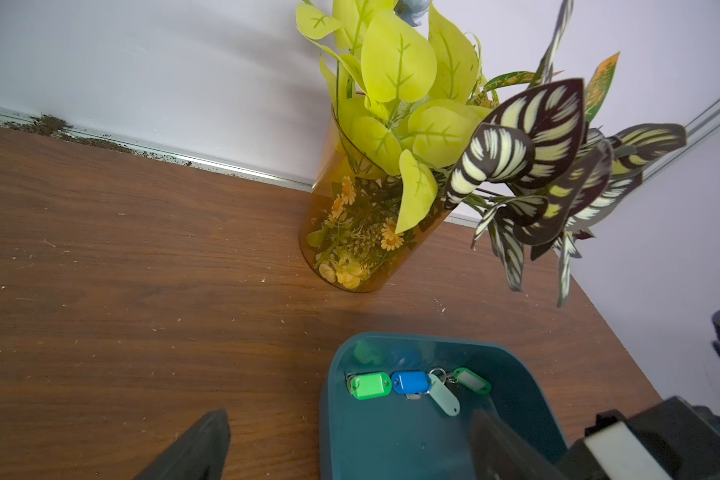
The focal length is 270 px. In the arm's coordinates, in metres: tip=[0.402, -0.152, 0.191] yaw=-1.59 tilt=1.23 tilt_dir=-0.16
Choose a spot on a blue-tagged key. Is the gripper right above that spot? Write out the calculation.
Blue-tagged key: pixel (409, 382)
Going straight down, the gripper lands at: (260, 472)
Offset right in the image ≈ 0.145 m
Offset up in the image ≈ 0.079 m
Image right, in the arm's axes = (cos(yaw), sin(yaw)) = (cos(-1.59), sin(-1.59)) = (-0.019, -1.000)
Image up, in the arm's axes = (-sin(yaw), cos(yaw)) = (1.000, -0.019)
Move = offset right × image right + offset up × image up = 0.145 × (-0.019, -1.000) + 0.079 × (1.000, -0.019) = (0.076, -0.147) m
New position = tip + move = (0.402, -0.152) + (0.076, -0.147) = (0.478, -0.299) m
Distance to move = √(0.076² + (-0.147)²) = 0.165 m
Lined up (within 0.02 m)? 0.165 ≥ 0.02, so no
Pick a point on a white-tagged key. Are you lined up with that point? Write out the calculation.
White-tagged key: pixel (441, 392)
Going straight down, the gripper lands at: (260, 472)
Offset right in the image ≈ 0.189 m
Offset up in the image ≈ 0.075 m
Image right, in the arm's axes = (cos(yaw), sin(yaw)) = (cos(-1.59), sin(-1.59)) = (-0.019, -1.000)
Image up, in the arm's axes = (-sin(yaw), cos(yaw)) = (1.000, -0.019)
Move = offset right × image right + offset up × image up = 0.189 × (-0.019, -1.000) + 0.075 × (1.000, -0.019) = (0.071, -0.190) m
New position = tip + move = (0.402, -0.152) + (0.071, -0.190) = (0.473, -0.342) m
Distance to move = √(0.071² + (-0.190)²) = 0.203 m
Lined up (within 0.02 m)? 0.203 ≥ 0.02, so no
